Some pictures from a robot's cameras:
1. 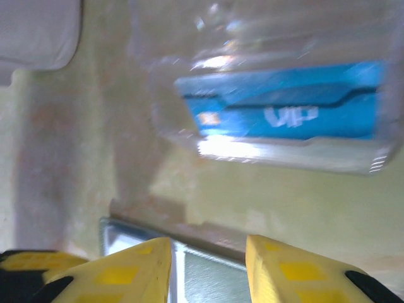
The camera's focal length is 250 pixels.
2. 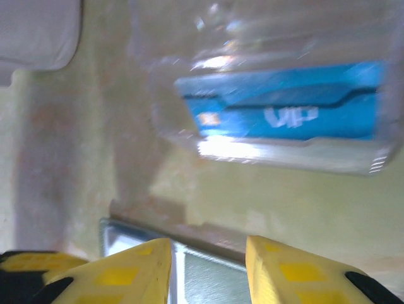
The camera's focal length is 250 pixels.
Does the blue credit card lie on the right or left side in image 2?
right
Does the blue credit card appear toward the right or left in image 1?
right
